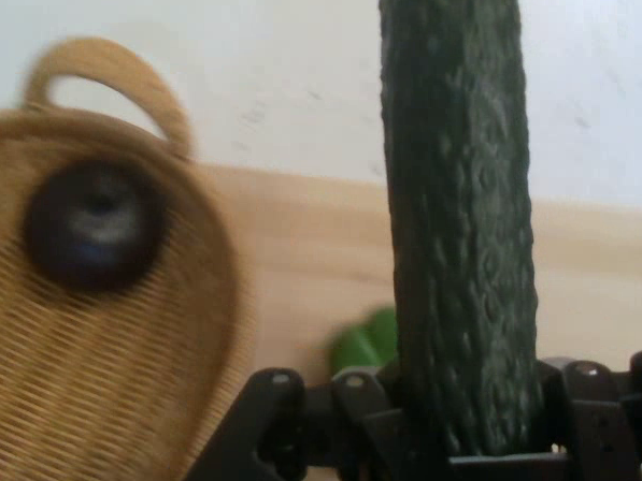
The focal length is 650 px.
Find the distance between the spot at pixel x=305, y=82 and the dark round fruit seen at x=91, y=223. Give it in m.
0.17 m
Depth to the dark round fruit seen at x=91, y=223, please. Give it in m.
About 0.37 m from the camera.
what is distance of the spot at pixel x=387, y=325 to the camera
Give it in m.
It's 0.35 m away.
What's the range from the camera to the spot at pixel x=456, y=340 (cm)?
It's about 13 cm away.
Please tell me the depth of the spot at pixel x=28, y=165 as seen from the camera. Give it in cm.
About 40 cm from the camera.
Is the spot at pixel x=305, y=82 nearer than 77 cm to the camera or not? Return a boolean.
true
